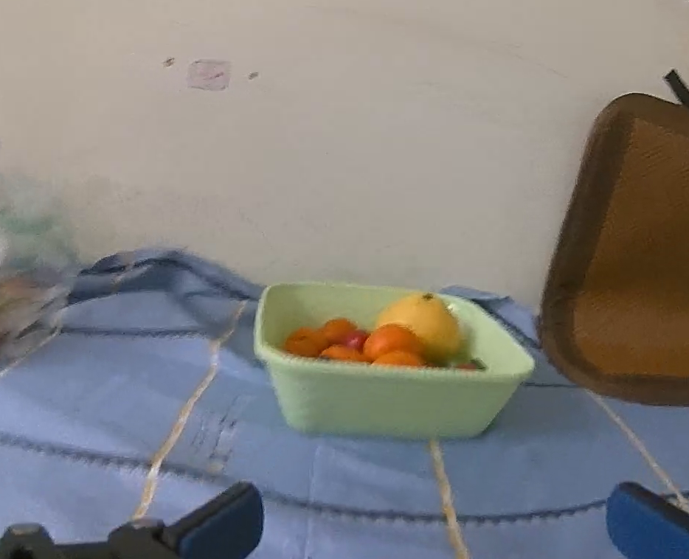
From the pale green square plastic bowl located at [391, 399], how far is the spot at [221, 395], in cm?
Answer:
11.7 cm
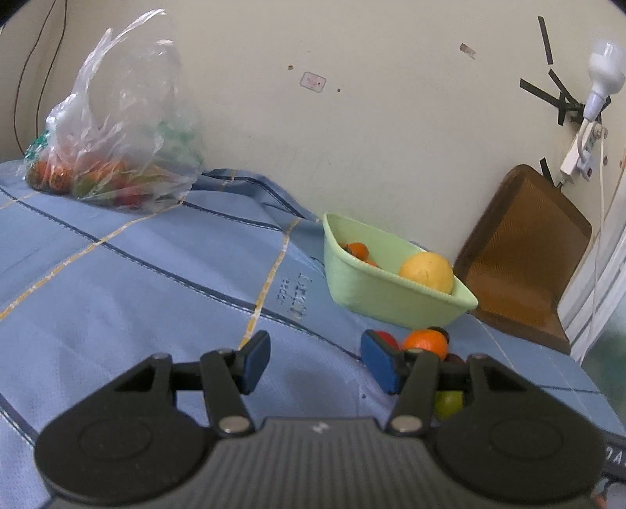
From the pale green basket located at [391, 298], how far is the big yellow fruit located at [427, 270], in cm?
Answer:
6.9 cm
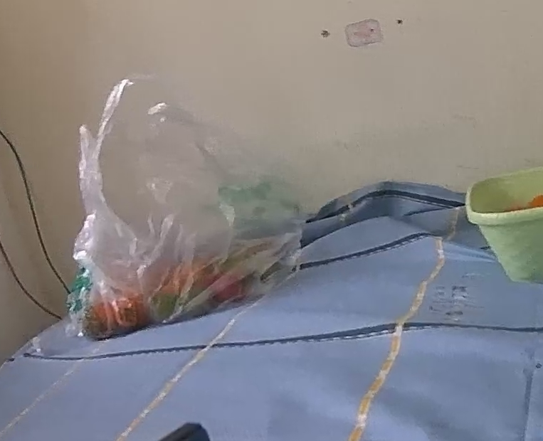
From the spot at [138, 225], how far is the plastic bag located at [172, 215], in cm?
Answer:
3.4 cm
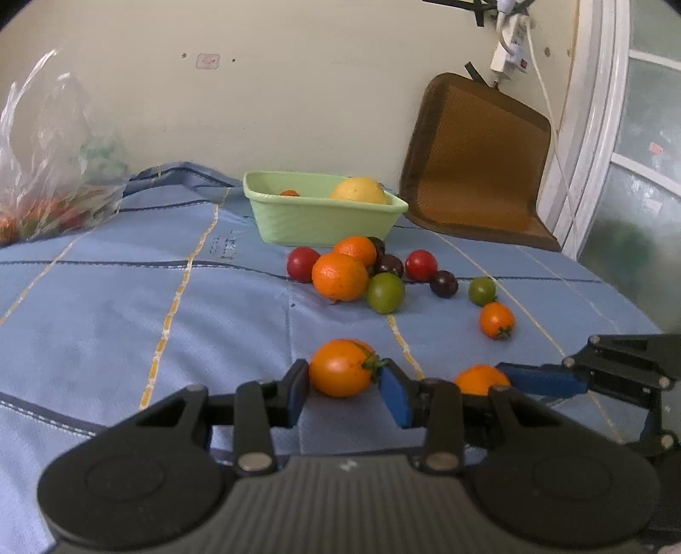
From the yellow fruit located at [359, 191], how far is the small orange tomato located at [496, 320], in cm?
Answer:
19.7 cm
